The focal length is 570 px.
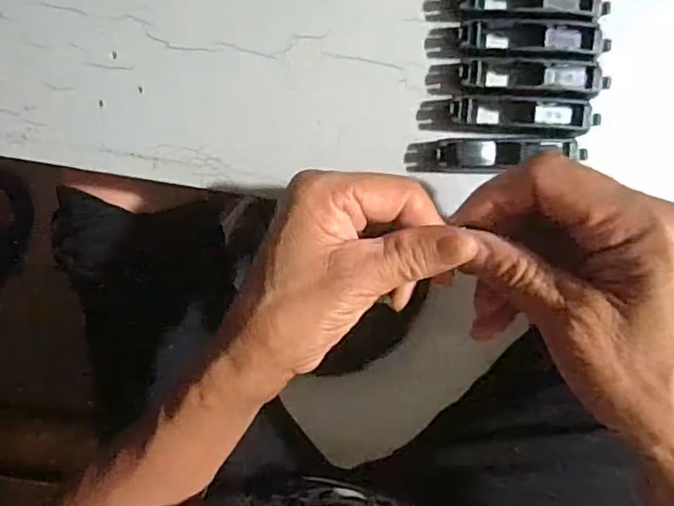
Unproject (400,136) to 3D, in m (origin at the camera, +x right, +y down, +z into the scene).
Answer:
(0.031, -0.062, 0.310)

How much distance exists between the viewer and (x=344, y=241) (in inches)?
9.70

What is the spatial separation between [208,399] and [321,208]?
0.322ft

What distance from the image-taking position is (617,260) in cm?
22.4

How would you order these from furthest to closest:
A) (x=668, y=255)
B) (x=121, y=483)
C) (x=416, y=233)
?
(x=121, y=483)
(x=416, y=233)
(x=668, y=255)

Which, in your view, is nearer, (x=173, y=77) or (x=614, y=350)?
(x=614, y=350)

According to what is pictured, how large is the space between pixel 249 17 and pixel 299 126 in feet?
0.21

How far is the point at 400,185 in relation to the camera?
0.828ft

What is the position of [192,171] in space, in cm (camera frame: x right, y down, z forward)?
(-7.9, -4.4, 29.8)

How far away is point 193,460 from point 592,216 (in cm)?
20.3

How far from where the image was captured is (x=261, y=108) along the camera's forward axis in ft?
0.98

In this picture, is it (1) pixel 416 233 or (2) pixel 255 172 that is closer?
(1) pixel 416 233

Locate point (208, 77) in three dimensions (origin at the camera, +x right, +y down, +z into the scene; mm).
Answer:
(-70, -95, 294)

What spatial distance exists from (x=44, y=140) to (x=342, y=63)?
166 millimetres

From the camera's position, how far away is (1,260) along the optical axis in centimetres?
80.3

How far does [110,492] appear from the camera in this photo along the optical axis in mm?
285

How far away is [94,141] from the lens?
0.948 ft

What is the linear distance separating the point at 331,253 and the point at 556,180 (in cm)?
8.7

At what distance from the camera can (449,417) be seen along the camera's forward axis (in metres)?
0.51

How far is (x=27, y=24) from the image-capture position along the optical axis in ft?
0.92

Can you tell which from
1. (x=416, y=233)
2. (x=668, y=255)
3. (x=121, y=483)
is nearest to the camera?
(x=668, y=255)

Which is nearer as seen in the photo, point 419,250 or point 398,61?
point 419,250

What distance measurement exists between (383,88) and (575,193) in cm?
12.0
